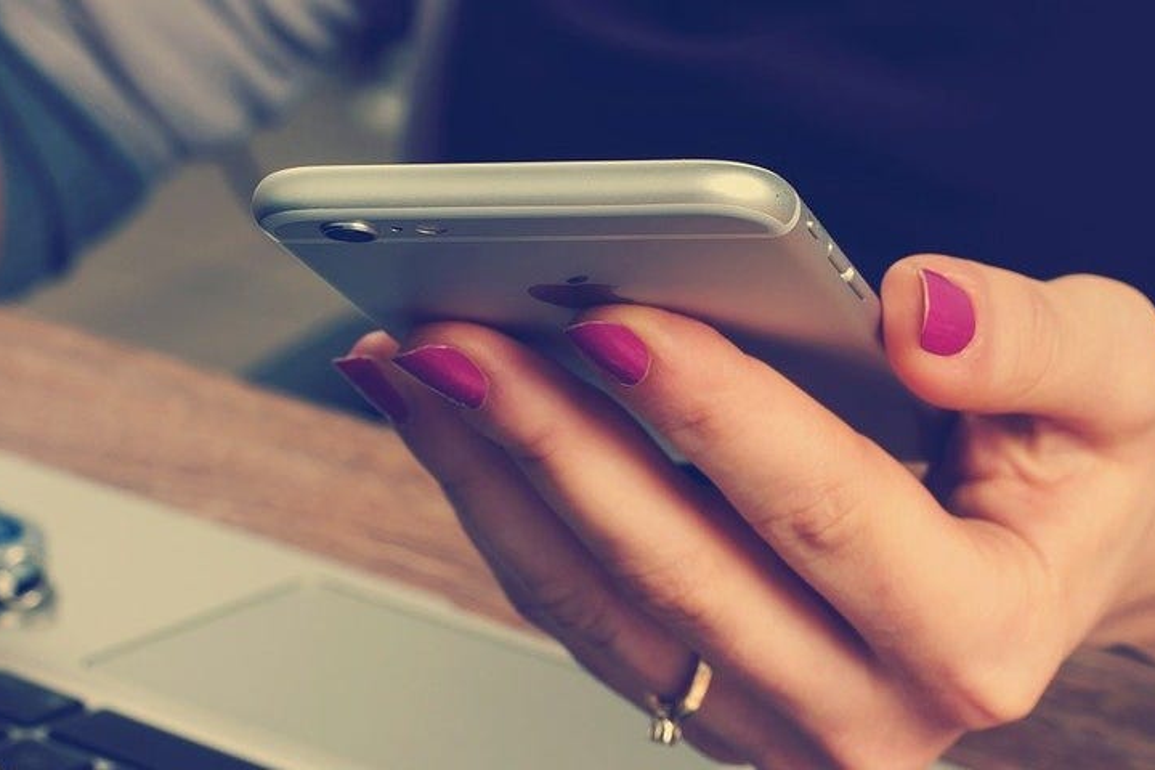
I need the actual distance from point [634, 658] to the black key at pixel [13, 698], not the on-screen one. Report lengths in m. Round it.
approximately 0.09 m
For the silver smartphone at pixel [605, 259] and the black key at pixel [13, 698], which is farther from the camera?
the black key
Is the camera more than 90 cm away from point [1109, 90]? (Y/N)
N
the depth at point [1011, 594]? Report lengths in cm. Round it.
approximately 37 cm
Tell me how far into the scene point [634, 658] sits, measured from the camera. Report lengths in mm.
approximately 400 mm
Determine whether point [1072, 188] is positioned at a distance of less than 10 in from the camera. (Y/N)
N
